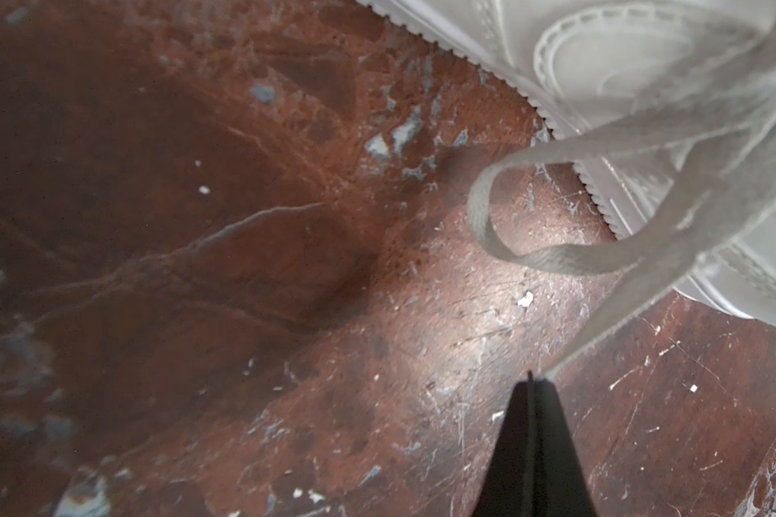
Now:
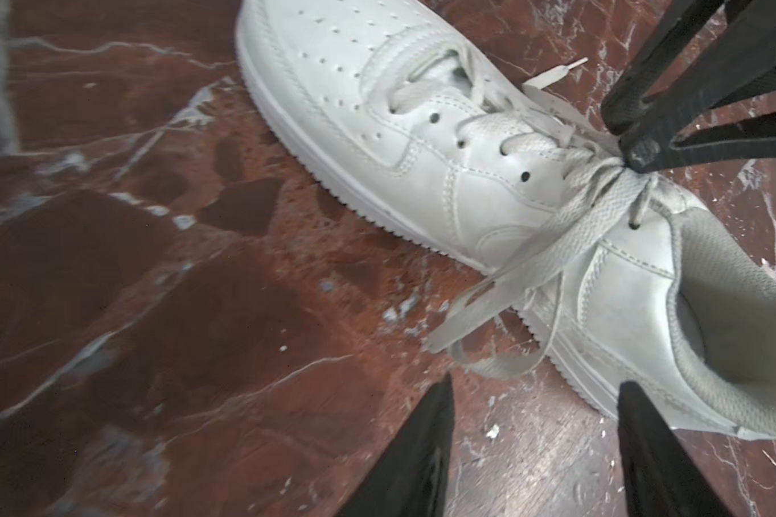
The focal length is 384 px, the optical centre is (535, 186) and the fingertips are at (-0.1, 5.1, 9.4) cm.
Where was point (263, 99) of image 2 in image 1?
out of view
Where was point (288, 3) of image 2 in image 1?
out of view
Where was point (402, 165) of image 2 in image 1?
out of view
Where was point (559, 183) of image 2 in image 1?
out of view
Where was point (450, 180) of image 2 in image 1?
out of view
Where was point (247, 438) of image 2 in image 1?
[174, 313]
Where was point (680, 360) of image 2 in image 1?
out of view
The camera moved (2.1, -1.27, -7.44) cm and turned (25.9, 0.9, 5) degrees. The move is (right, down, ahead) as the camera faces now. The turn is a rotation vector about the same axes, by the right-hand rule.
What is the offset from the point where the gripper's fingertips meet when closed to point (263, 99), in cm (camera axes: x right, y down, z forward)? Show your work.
In image 1: out of view, so can't triangulate
Depth by eye ~ 15.8 cm
Right of the camera ~ -11.2 cm
Down from the camera ~ -3.3 cm
From the fingertips = (right, down, depth) - fingertips = (-11.2, -3.3, 15.8) - (-0.1, 5.1, 9.4) = (-11.1, -8.4, 6.4) cm
Between the fingers? no
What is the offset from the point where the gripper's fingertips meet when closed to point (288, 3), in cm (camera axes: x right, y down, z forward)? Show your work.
In image 1: out of view, so can't triangulate
Depth by eye ~ 14.7 cm
Right of the camera ~ -9.5 cm
Down from the camera ~ -6.6 cm
From the fingertips = (right, down, depth) - fingertips = (-9.5, -6.6, 14.7) - (-0.1, 5.1, 9.4) = (-9.4, -11.7, 5.3) cm
Between the fingers? no
